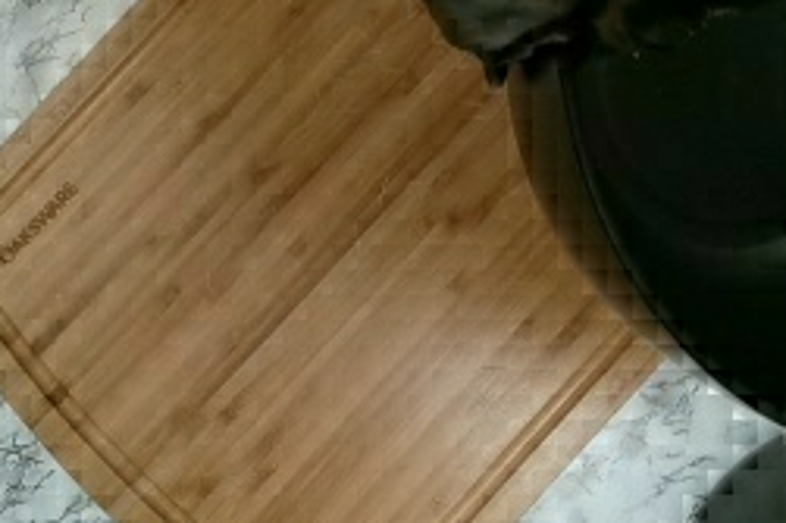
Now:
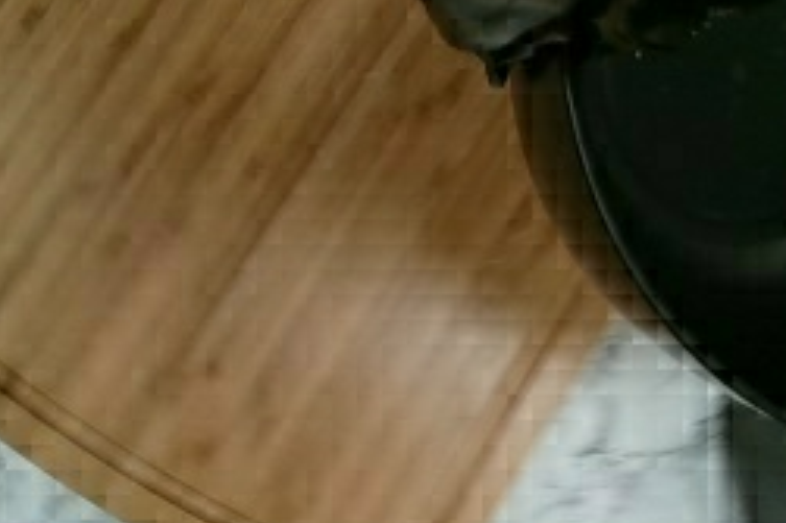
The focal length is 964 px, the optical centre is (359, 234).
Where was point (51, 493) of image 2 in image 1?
[73, 495]
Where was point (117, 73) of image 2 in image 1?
[196, 149]
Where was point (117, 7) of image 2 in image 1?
[207, 94]
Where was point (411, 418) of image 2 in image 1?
[393, 492]
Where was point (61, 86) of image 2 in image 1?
[148, 152]
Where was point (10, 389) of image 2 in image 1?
[57, 401]
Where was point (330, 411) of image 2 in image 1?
[322, 473]
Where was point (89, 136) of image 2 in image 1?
[163, 198]
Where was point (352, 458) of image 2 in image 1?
[334, 518]
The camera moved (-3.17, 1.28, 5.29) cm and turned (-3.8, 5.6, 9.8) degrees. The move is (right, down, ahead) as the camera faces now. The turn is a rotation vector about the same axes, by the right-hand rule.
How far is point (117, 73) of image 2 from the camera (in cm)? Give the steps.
Same point in image 1: (196, 149)
Lens distortion: small
Without the rotation = (196, 149) rotated by (3.8, -5.6, -9.8) degrees = (78, 120)
Disparity in y = 120 - 73 = 47 px
Pixels from centre = 120 - 234 = -114 px
Depth = (focal length · move down - pixels from centre · move ahead) / disparity = (964 · 1.28 - (-114) · 5.29) / 47 = (1233.92 - (-603.06)) / 47 = 1836.98 / 47 = 39.1 cm
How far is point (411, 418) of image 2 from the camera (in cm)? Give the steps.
Same point in image 1: (393, 492)
Lens distortion: small
Without the rotation = (393, 492) rotated by (3.8, -5.6, -9.8) degrees = (337, 423)
Disparity in x = 337 - 411 = -74 px
Pixels from centre = 337 - 359 = -22 px
Depth = (focal length · move right - pixels from centre · move ahead) / disparity = (964 · (-3.17) - (-22) · 5.29) / (-74) = (-3055.88 - (-116.38)) / (-74) = -2939.5 / (-74) = 39.7 cm
